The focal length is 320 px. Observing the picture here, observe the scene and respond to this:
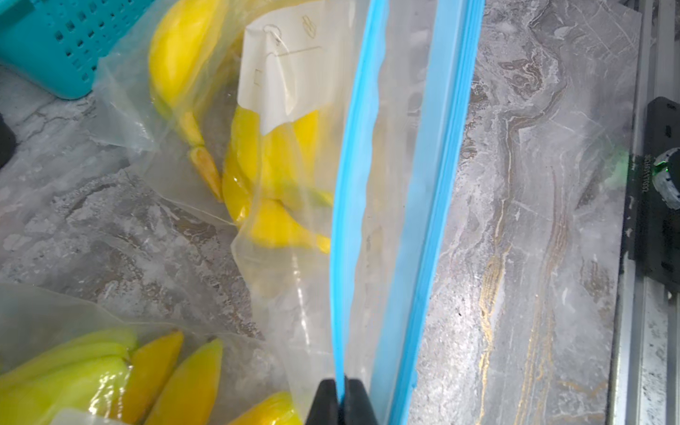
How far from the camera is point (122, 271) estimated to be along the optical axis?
0.740ft

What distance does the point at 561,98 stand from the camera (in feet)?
1.11

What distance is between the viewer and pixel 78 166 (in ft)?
0.82

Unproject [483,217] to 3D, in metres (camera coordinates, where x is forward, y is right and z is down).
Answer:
(0.274, 0.125, 0.004)

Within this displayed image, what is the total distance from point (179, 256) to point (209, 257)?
21mm

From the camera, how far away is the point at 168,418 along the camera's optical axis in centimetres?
17.2

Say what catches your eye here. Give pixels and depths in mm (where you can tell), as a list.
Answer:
- banana [186,39]: 185 mm
- blue zip strip [350,196]

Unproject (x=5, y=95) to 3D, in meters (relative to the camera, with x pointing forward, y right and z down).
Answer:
(0.265, -0.274, -0.090)

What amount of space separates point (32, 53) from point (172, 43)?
11.1cm

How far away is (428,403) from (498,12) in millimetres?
400

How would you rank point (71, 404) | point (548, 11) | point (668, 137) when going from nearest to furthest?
point (71, 404)
point (668, 137)
point (548, 11)

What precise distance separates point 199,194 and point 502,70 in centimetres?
32.6

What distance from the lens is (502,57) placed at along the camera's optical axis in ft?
1.14

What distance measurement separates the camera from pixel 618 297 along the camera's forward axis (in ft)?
0.86

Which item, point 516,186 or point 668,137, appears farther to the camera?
point 668,137

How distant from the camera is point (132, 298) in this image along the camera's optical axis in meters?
0.22

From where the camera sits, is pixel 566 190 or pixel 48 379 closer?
pixel 48 379

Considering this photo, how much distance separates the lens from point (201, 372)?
0.19 m
